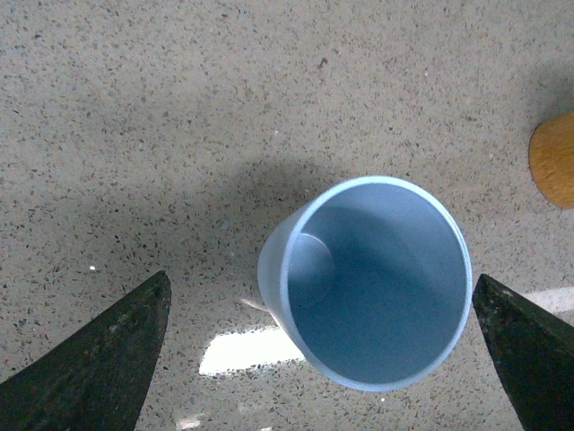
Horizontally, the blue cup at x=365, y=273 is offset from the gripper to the right.
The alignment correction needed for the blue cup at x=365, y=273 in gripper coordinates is 1.4 inches to the right and 2.2 inches down.
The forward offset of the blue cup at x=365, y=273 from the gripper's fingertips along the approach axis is 3.2 inches.
